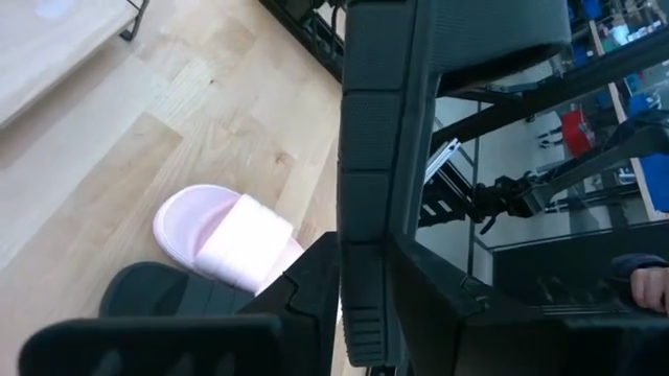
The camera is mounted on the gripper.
The span of the strap located at (235, 257) from edge to edge is 6.7 centimetres.
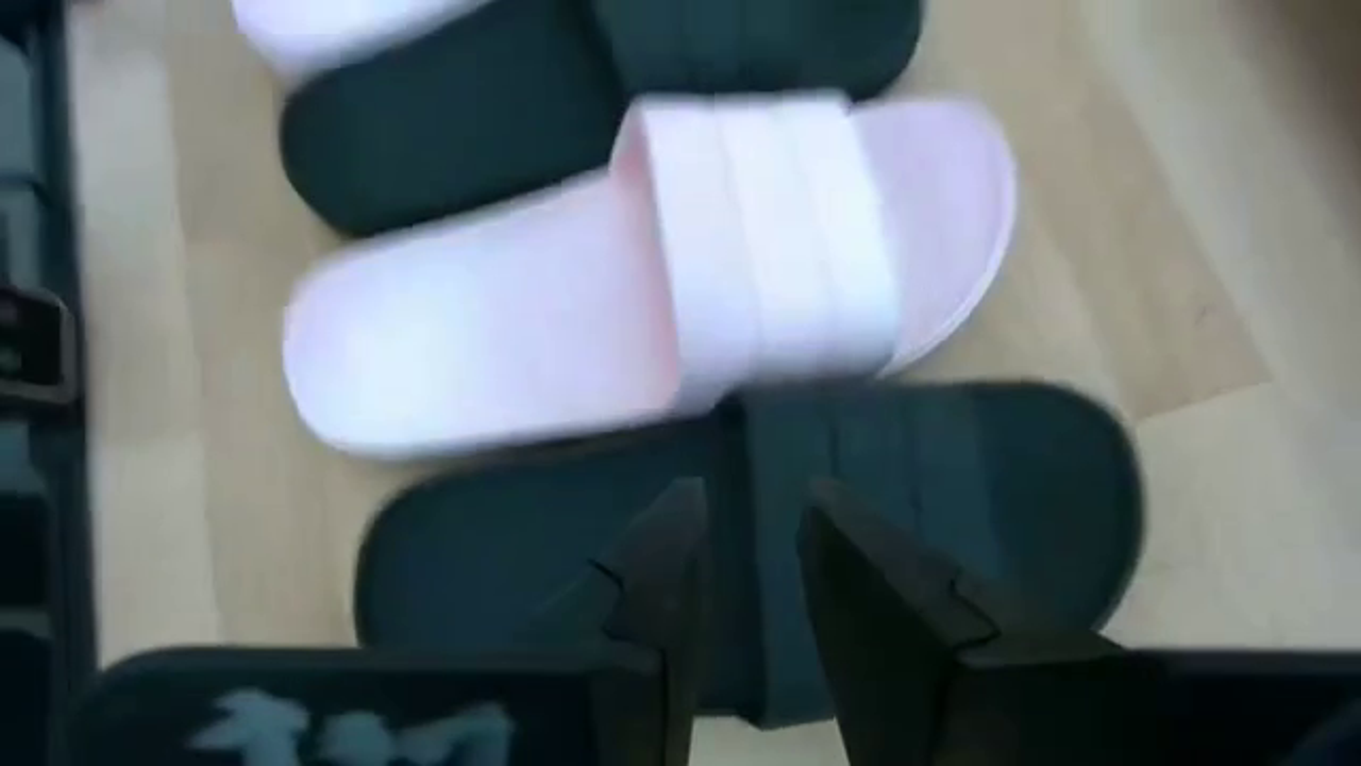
The span of the shelved pink slide located at (773, 254) from edge to edge is 9.6 centimetres.
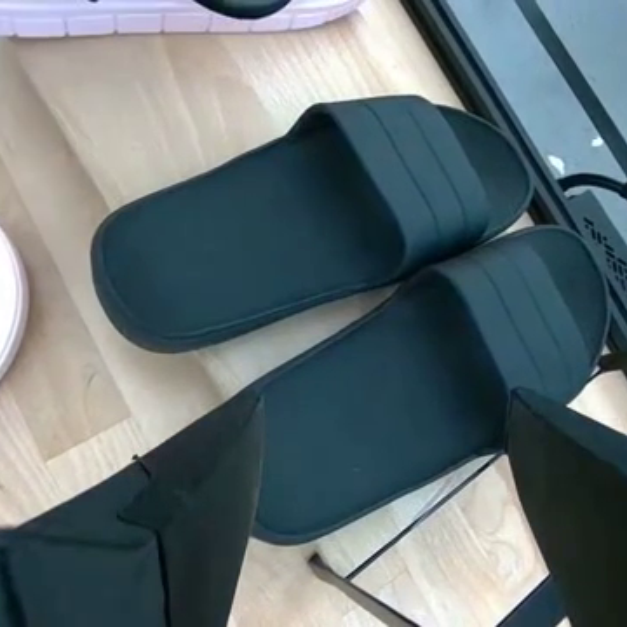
The span of the black slide located at (389, 183) from edge to edge is 8.7 centimetres.
